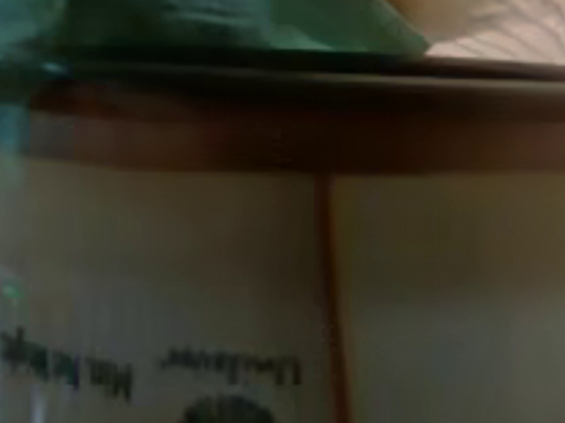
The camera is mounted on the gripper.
### Give me the difference in range between the surface at (533, 4) and the surface at (457, 397), the first being farther. Give it in cm.
18.2

### what is distance of the surface at (446, 391) to the camera
Give it in cm.
5.2

### The surface at (473, 298) — depth? Give it in cm.
5.1

### Estimate the distance between the camera and the surface at (334, 132). Give it in cm.
5.0

### Please compute the straight-line distance between the surface at (457, 397) and the surface at (249, 317). Give it in cm.
1.3

### Find the distance between the surface at (386, 399) and the camera. Give it in cm.
5.1

